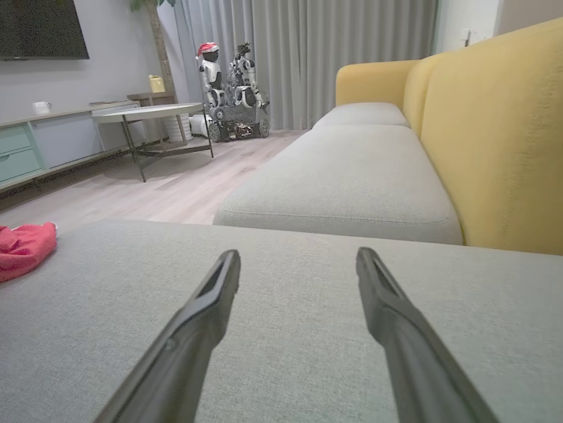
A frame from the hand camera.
Q: depth of the spot at pixel [77, 238]
In cm, please. Roughly is fine. Tell me briefly.
A: Approximately 52 cm.
Q: How far into the scene is the spot at pixel [84, 101], counting from the camera (cm)? Roughly is fine. Tell me briefly.
A: Depth: 268 cm.
Q: Quick one: depth of the spot at pixel [307, 67] (cm)? Roughly is fine. Answer in a sentence.
A: It's roughly 356 cm from the lens.
Q: Estimate how far the spot at pixel [151, 373] lies from the spot at pixel [77, 238] in the physical scene. In cm, please. Roughly is fine. Tell me briefly.
A: Around 57 cm.
Q: Camera distance of the spot at pixel [310, 294] (cm)? Roughly is fine. Tell me briefly.
A: About 31 cm.
Q: Report the depth value at the spot at pixel [358, 141]. In cm, please. Roughly is fine. Tell me briefly.
A: Looks like 110 cm.
